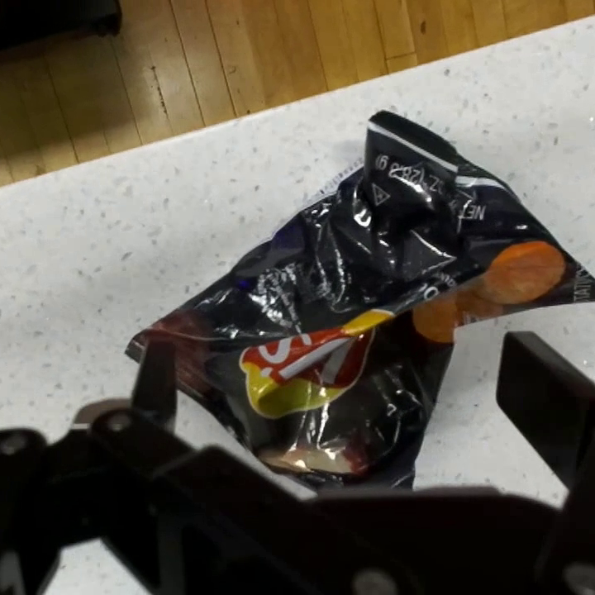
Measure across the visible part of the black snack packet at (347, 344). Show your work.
Actual size ≈ 13.3 cm
Edge pixels: (242, 443), (512, 193)
Size in the image = √((512 − 242)² + (443 − 193)²) = 368 px
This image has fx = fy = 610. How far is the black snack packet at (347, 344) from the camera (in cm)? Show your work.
Distance = focal length × actual size ÷ size in the image = 610 × 13.3 ÷ 368 = 22.0 cm
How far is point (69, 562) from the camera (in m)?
0.273
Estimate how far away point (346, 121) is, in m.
0.247
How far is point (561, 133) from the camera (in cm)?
25.6
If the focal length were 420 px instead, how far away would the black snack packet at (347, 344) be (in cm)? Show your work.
Distance = focal length × actual size ÷ size in the image = 420 × 13.3 ÷ 368 = 15.2 cm
